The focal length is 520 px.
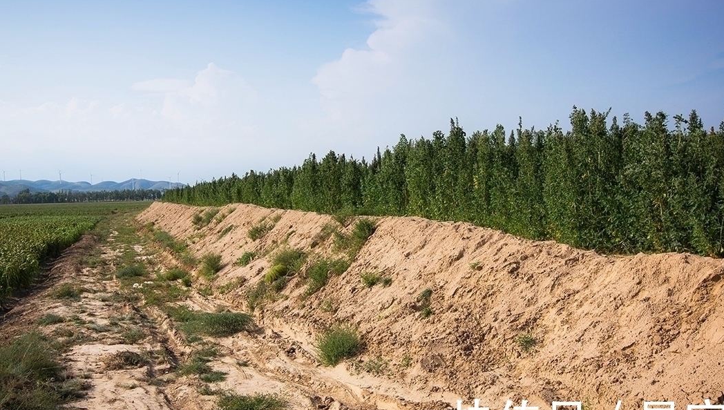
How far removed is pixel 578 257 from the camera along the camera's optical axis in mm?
9665

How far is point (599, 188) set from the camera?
10032 mm

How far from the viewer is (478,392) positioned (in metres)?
8.00

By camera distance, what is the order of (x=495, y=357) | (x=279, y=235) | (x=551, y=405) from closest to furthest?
(x=551, y=405), (x=495, y=357), (x=279, y=235)

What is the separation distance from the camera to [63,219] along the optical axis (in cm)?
5887

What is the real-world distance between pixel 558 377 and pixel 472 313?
2.30m

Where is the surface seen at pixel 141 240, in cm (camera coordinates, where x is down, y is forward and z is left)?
(270, 3983, 1692)

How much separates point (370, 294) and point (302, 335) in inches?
72.7

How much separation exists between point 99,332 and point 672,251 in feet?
39.8

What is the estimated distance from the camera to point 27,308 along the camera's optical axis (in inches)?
612

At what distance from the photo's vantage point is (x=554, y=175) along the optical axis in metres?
10.8

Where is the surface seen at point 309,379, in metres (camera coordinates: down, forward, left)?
(3.11, 9.46, 0.95)

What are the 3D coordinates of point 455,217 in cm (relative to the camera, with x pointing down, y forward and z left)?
(36, 1507, -269)

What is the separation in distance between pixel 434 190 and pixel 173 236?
25.5m

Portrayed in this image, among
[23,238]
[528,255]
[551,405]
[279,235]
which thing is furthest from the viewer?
[23,238]

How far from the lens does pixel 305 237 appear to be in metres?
18.3

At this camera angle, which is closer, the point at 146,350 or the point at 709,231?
the point at 709,231

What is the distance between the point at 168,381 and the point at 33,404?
265 cm

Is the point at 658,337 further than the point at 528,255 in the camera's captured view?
No

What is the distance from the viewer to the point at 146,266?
79.5 ft

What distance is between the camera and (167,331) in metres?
12.7

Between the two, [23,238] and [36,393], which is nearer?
[36,393]

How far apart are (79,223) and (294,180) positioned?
32.0 meters
